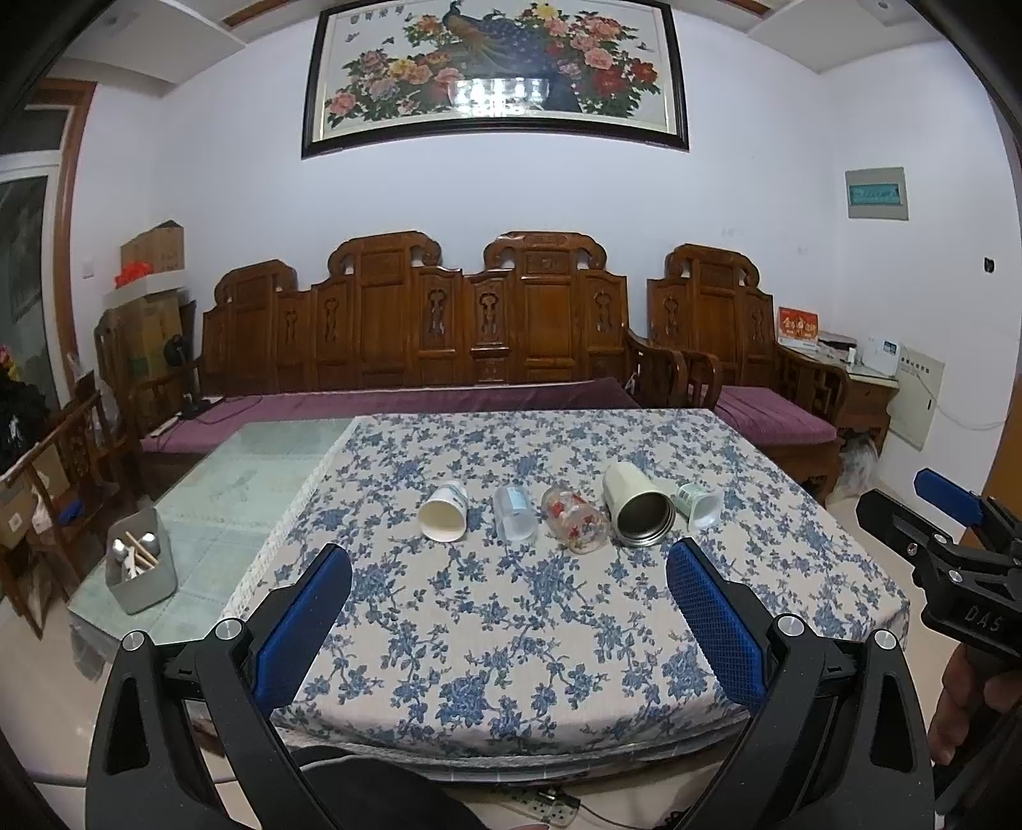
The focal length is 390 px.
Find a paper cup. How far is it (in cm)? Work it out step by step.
Pixel: (445, 511)
Edge pixels: (419, 508), (466, 512)
Size in pixels = √((466 - 419)² + (512 - 508)²) = 47 px
Actual size ≈ 6.8 cm
Distance from the camera = focal length · actual size / size in pixels = 390 · 6.8 / 47 = 56.4 cm
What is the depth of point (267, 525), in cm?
57.0
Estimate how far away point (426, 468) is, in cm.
75.6
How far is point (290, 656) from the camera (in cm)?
7.1
